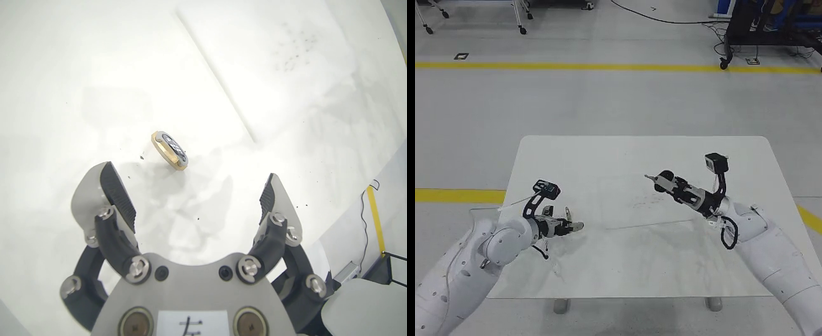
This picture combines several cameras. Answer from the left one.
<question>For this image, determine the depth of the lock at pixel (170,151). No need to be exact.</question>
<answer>~0.15 m.</answer>
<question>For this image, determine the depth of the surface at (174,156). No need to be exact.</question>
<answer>~0.15 m.</answer>
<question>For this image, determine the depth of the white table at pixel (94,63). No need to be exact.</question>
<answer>~0.15 m.</answer>
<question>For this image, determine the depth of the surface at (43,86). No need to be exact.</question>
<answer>~0.14 m.</answer>
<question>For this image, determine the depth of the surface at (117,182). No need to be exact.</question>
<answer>~0.11 m.</answer>
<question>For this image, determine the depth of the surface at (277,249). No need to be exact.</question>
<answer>~0.07 m.</answer>
